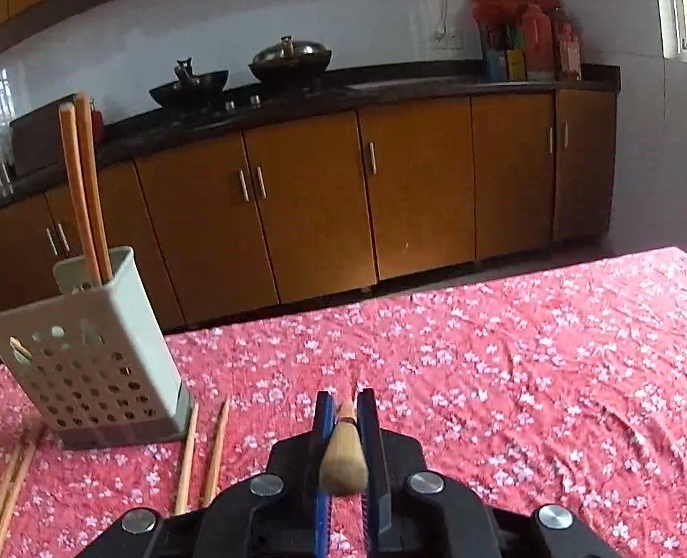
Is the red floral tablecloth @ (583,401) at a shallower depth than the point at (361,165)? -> Yes
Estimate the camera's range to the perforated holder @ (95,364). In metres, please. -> Around 0.25 m
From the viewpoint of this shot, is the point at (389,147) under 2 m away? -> Yes
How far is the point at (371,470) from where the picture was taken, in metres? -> Around 0.08 m
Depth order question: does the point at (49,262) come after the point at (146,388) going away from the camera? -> Yes
